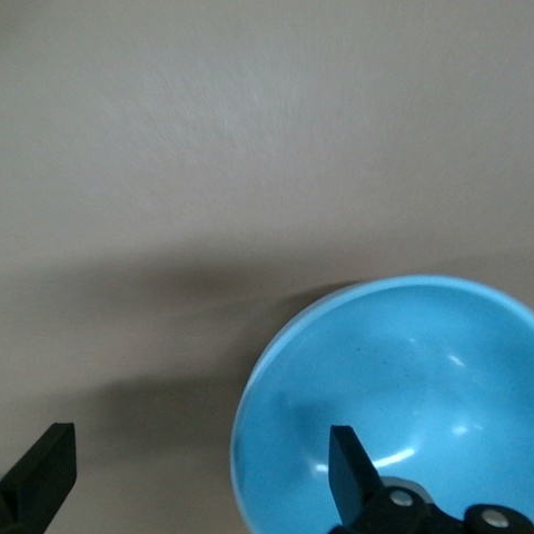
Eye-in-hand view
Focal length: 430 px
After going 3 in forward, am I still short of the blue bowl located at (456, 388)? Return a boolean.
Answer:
false
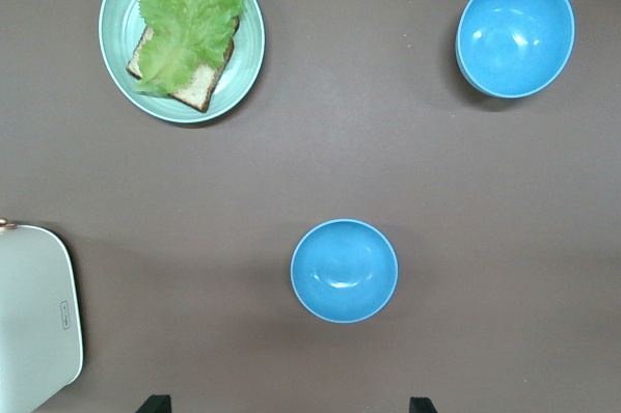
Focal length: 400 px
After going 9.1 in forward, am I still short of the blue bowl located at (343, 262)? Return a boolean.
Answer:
true
